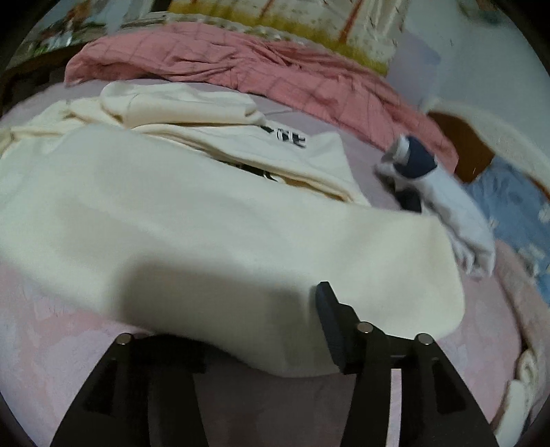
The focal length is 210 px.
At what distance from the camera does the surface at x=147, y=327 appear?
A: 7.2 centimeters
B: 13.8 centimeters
A: 7.2 centimeters
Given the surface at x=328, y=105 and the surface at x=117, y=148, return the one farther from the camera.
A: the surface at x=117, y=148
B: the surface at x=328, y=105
B: the surface at x=328, y=105
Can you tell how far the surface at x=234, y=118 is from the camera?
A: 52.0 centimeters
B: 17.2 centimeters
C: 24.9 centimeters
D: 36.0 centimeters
C: 24.9 centimeters
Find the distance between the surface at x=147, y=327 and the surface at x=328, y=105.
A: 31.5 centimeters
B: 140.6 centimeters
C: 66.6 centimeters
C: 66.6 centimeters
